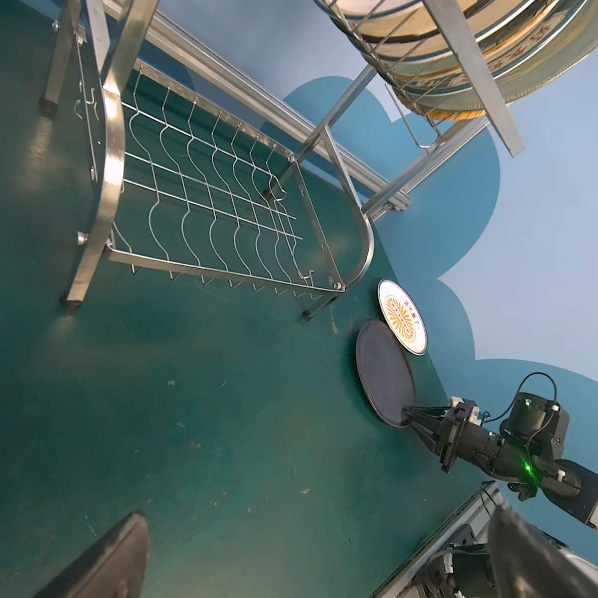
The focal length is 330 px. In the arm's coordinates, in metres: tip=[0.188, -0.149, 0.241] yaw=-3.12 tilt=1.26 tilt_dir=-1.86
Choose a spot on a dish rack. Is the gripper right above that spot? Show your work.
Dish rack: pixel (111, 155)
Spot straight below the gripper: (83, 566)
Error right in the picture ≈ -0.094 m (measured parallel to the ground, though from here the point appears right of the landing spot)
Error up in the picture ≈ 0.185 m
Picture right, in the arm's axes = (cos(yaw), sin(yaw)) = (cos(-3.12), sin(-3.12)) = (-1.000, -0.022)
Picture up, in the arm's axes = (-sin(yaw), cos(yaw)) = (0.022, -1.000)
Move = error right × picture right + error up × picture up = -0.094 × (-1.000, -0.022) + 0.185 × (0.022, -1.000) = (0.098, -0.183) m
New position = tip + move = (0.188, -0.149) + (0.098, -0.183) = (0.286, -0.332) m
Distance to move = √(0.098² + (-0.183)²) = 0.208 m
Lined up (within 0.02 m)? 0.208 ≥ 0.02, so no
